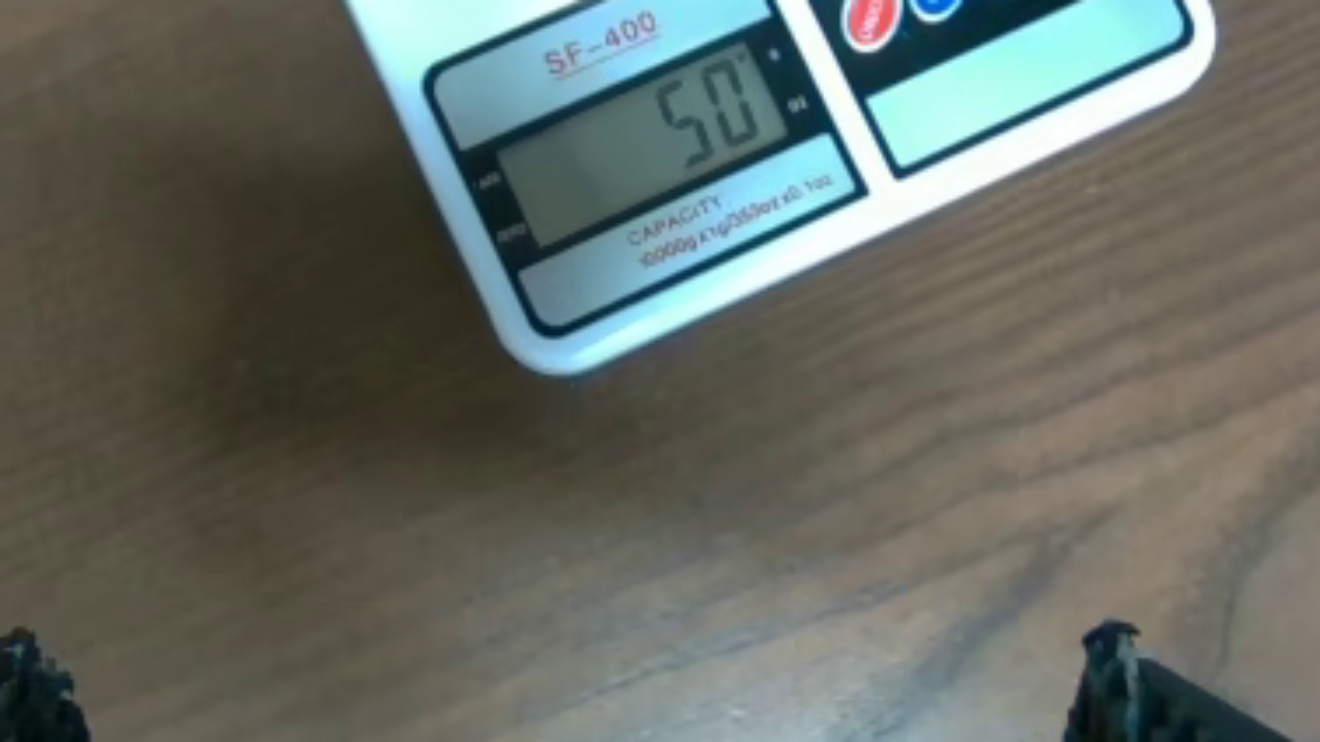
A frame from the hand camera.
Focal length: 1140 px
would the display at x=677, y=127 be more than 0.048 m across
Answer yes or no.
no
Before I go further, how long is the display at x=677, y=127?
0.051 m
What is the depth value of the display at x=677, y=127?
0.212 m
